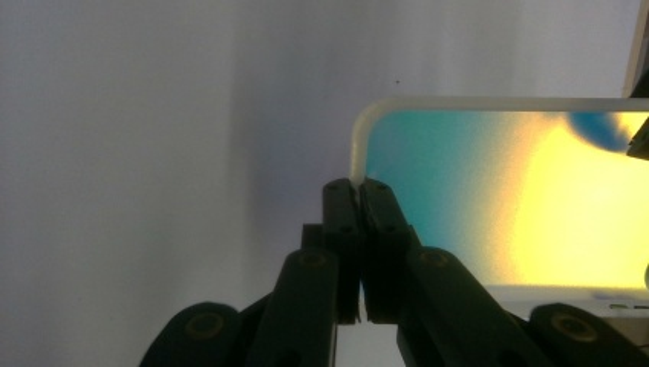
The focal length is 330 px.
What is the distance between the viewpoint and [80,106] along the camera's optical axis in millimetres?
108

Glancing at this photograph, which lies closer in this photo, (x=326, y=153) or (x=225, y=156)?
(x=225, y=156)

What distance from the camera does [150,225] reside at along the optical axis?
0.126m

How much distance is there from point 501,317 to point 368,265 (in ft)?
0.100

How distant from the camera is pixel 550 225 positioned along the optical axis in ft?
0.339

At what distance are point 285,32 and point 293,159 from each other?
5.5 cm

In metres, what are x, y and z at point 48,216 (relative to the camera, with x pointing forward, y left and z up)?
(0.109, 0.091, -0.011)

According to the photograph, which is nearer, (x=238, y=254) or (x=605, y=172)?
(x=605, y=172)

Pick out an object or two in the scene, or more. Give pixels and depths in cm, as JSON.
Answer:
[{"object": "case", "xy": [496, 190], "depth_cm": 9.7}]

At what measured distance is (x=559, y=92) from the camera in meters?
0.282

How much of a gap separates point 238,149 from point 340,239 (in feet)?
0.264

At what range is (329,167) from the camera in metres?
0.167

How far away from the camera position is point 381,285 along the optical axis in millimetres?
76

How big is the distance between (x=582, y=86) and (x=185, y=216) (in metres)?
0.354

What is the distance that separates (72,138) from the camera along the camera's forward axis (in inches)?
4.26

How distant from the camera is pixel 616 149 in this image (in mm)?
97

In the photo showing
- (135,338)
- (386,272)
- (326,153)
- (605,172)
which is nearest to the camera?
(386,272)

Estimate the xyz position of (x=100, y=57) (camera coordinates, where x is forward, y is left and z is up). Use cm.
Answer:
(10.8, 7.3, 4.1)
